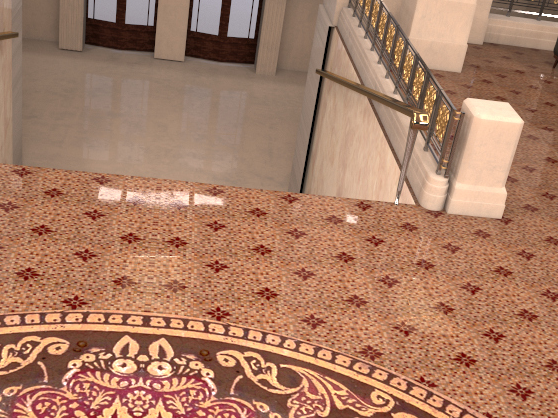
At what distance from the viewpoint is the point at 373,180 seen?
8354mm

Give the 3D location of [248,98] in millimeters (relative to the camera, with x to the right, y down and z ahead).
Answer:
(-585, -2117, 17141)

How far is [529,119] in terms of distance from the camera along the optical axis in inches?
360

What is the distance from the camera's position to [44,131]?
1438 centimetres

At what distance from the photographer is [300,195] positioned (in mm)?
6735

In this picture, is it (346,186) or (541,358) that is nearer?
(541,358)

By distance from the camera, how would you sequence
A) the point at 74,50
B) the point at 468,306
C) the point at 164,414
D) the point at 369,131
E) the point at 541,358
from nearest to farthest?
1. the point at 164,414
2. the point at 541,358
3. the point at 468,306
4. the point at 369,131
5. the point at 74,50

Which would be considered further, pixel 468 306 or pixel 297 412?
pixel 468 306

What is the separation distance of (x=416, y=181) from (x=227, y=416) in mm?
3268

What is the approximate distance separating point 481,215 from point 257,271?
2137 mm

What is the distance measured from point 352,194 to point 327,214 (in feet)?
8.95

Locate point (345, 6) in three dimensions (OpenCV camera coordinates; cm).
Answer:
(83, -251, 1115)

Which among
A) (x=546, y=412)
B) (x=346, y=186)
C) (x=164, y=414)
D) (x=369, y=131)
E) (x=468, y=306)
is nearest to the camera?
(x=164, y=414)

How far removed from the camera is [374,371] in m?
4.88

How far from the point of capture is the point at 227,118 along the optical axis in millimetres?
16063

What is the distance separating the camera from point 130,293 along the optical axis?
17.1 feet

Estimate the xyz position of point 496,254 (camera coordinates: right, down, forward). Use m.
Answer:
(1.57, 0.33, 6.35)

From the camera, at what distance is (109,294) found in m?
5.17

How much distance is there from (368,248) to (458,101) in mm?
3690

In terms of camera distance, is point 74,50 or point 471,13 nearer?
point 471,13

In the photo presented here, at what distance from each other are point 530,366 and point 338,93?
5.91 m

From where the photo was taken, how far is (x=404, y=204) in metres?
6.87

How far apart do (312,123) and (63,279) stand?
26.4 ft
